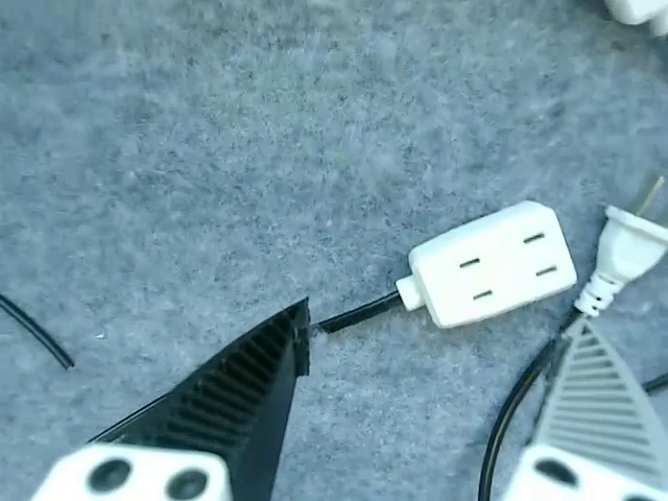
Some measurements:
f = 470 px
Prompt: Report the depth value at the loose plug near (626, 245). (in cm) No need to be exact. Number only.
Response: 16

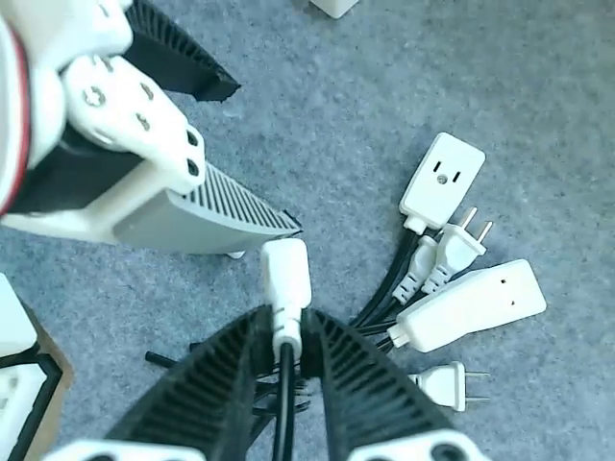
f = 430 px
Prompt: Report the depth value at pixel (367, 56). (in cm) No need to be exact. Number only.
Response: 28

